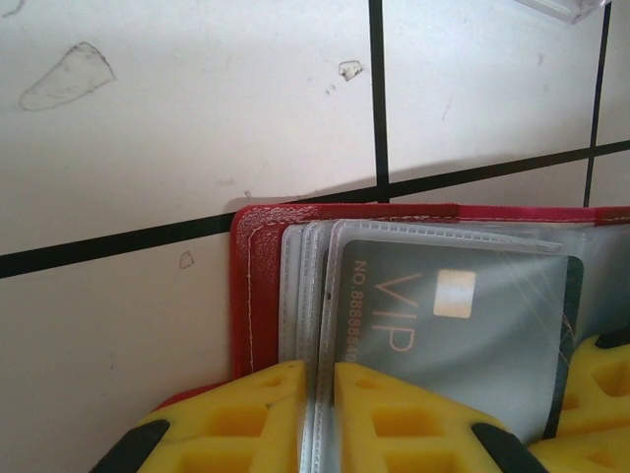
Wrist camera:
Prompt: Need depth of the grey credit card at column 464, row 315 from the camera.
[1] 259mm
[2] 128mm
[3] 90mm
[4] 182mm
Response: 3

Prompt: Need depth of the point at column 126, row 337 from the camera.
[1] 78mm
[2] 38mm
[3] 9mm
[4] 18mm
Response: 1

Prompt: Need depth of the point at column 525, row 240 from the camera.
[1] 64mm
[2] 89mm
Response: 2

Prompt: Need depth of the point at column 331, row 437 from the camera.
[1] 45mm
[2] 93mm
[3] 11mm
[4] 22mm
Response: 2

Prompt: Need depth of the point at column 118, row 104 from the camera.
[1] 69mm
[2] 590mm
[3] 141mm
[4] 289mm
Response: 1

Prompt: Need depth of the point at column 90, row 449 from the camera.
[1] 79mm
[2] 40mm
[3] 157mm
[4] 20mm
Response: 1

